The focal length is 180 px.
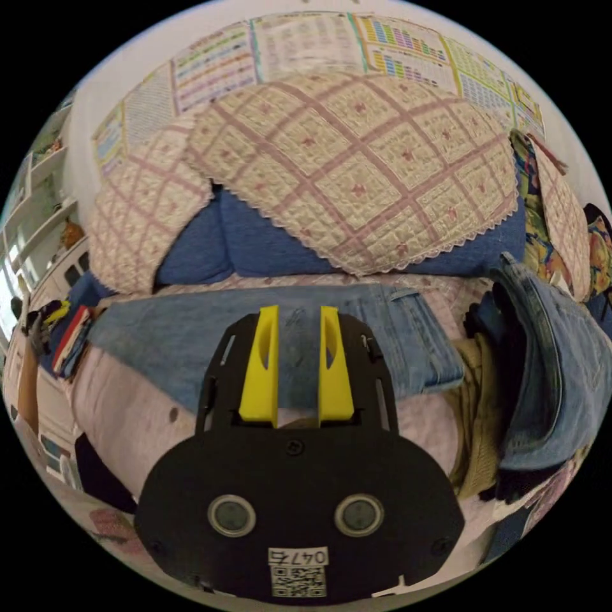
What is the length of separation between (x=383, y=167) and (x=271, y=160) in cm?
23.2

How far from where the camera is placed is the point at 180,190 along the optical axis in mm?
352

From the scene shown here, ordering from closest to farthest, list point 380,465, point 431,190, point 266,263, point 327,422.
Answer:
1. point 380,465
2. point 327,422
3. point 431,190
4. point 266,263

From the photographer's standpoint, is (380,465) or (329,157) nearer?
(380,465)

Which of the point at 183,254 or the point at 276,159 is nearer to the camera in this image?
the point at 276,159

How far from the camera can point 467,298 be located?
34.7cm

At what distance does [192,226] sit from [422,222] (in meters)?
0.562

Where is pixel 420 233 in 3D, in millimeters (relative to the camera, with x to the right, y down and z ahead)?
(226, -157, 300)

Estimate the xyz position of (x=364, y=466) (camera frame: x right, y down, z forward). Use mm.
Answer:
(16, 46, 39)

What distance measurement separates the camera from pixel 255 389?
0.068m

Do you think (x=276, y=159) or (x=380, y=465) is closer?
(x=380, y=465)

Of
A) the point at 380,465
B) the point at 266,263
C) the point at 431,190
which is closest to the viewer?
the point at 380,465

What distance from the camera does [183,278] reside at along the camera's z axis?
1.552 feet

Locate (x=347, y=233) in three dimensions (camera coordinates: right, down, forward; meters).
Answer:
(0.076, -0.154, 0.330)

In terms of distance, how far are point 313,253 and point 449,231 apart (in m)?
0.301

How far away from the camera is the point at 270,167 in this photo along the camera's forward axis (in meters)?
0.305

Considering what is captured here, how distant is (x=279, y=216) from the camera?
13.37 inches

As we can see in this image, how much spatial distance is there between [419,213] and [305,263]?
268 mm

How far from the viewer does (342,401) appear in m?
0.064

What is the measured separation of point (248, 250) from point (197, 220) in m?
0.180

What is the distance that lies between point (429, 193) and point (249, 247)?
1.405 ft

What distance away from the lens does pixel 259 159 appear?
0.994 ft

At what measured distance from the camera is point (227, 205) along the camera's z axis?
1.270ft
